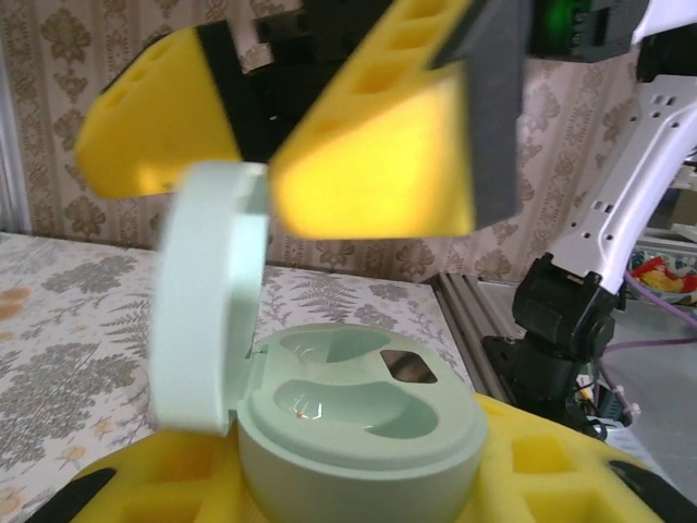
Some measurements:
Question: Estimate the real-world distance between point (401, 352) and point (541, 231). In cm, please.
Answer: Around 73.0 cm.

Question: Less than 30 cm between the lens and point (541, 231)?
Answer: No.

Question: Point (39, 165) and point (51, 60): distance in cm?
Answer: Around 16.3 cm.

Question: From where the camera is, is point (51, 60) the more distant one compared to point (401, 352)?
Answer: Yes.

